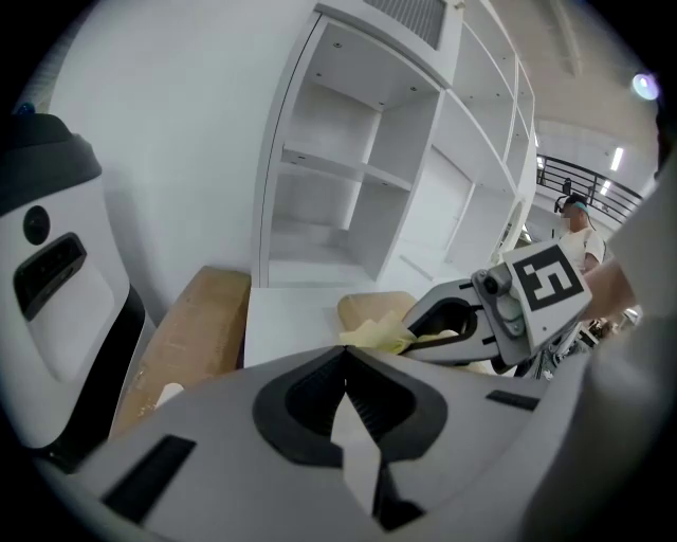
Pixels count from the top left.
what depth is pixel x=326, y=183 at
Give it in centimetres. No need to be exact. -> 47 centimetres.
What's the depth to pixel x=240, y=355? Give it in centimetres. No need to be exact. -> 28 centimetres.
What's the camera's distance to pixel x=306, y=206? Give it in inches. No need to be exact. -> 19 inches.
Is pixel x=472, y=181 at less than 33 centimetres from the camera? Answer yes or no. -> No.
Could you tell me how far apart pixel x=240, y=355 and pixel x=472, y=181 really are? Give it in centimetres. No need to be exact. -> 121 centimetres.
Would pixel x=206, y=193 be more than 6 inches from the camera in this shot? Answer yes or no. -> Yes.
